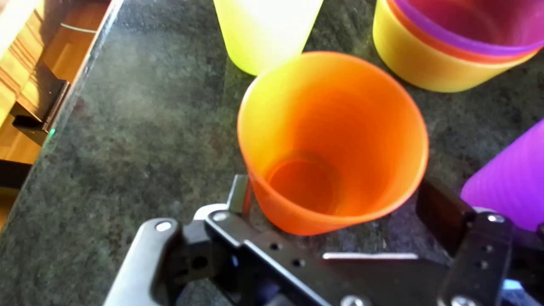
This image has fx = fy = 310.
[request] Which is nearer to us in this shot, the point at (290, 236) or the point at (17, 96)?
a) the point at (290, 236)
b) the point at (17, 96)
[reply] a) the point at (290, 236)
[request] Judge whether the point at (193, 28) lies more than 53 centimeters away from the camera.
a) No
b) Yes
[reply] a) No
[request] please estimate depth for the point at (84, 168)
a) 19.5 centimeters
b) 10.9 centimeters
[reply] a) 19.5 centimeters
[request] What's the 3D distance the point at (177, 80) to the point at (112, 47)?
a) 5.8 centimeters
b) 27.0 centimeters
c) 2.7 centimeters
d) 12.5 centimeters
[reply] a) 5.8 centimeters
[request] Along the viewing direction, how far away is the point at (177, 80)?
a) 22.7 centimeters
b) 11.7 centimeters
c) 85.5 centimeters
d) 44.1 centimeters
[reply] a) 22.7 centimeters
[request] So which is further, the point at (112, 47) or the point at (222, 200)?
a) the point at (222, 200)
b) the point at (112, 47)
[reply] b) the point at (112, 47)
